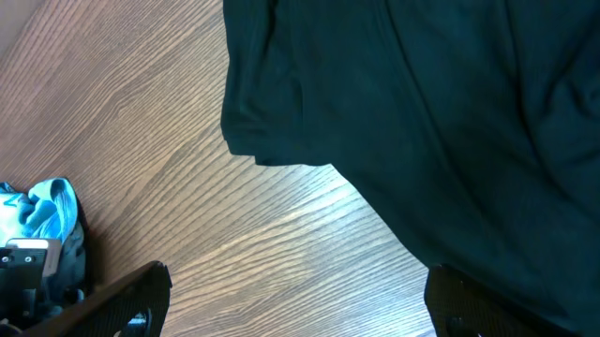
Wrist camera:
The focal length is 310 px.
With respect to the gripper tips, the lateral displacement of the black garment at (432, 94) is 10.7 cm right.
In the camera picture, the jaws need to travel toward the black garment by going up.
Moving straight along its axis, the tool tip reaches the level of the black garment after 17.4 cm.
